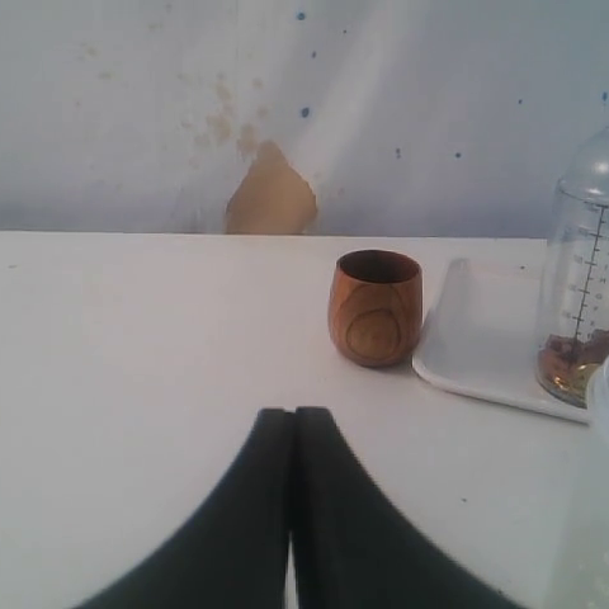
Give me the longest visible dimension of the brown wooden cup. [centimetres] Answer in JSON. -> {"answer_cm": 8.6}
I'm about to grab the brown wooden cup. How wide is it? [centimetres] Answer in JSON. -> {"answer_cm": 6.1}
Find the distance between the tray and the camera. [centimetres] Answer in JSON. -> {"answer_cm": 44.9}
